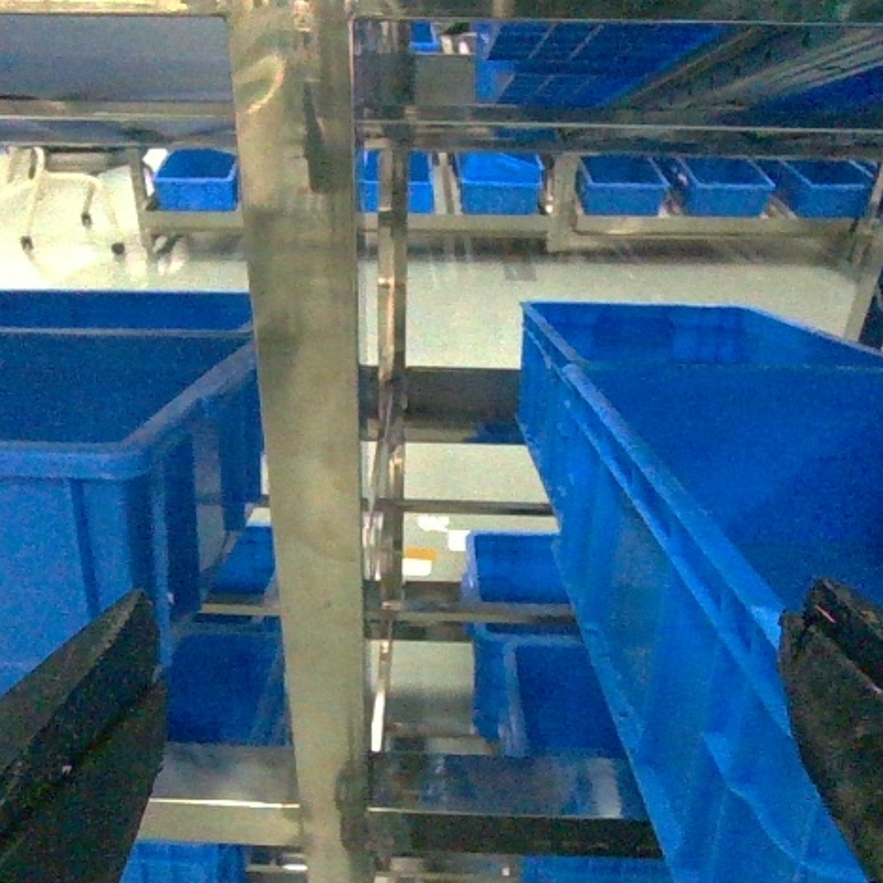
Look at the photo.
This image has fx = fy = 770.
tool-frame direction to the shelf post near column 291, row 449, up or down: down
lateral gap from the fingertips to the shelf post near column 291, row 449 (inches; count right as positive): -2.2
